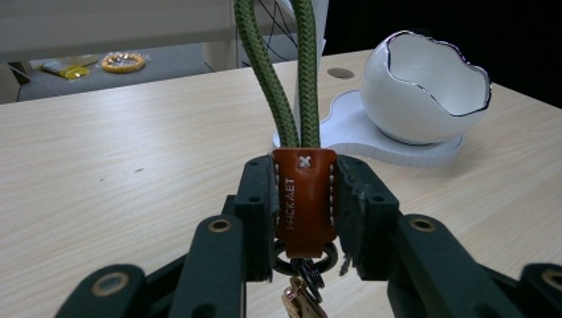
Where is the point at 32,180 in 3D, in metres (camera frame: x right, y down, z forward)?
(-0.226, 0.020, 0.259)

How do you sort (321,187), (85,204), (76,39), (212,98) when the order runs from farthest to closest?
1. (76,39)
2. (212,98)
3. (85,204)
4. (321,187)

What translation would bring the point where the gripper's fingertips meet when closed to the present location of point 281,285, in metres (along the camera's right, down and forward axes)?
(-0.009, 0.082, 0.090)

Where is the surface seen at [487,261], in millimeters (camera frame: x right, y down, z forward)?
(168, 84, 233)

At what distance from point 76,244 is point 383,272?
0.228 metres

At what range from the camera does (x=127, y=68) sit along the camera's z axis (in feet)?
6.021

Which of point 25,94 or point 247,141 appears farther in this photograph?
point 25,94

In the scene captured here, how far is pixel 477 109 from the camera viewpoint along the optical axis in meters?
0.304

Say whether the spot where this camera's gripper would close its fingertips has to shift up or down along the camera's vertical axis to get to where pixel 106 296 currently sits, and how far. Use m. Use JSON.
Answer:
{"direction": "down", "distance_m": 0.018}

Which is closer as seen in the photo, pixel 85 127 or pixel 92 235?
pixel 92 235

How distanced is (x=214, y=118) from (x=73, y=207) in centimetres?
18.1

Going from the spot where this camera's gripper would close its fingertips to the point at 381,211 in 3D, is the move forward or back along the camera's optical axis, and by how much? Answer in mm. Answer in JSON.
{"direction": "back", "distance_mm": 39}

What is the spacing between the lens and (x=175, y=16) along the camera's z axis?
136.2 centimetres

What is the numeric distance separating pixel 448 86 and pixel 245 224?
0.359 m

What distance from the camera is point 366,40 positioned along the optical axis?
3.898 ft

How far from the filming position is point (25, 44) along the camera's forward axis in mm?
1165

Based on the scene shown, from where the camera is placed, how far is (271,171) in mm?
95

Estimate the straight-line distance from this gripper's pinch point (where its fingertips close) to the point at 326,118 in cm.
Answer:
25.1

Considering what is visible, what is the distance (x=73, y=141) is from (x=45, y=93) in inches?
66.34

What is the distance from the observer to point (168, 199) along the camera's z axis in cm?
25.7

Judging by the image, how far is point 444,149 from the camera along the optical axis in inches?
12.76

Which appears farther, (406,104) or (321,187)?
(406,104)

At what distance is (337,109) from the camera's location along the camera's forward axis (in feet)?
1.227

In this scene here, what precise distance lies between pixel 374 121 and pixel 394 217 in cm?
26.9

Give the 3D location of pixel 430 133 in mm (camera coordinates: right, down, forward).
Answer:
(150, -26, 289)

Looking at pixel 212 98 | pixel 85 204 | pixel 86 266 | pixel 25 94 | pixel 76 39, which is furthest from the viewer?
pixel 25 94

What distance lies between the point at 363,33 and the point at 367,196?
126.7cm
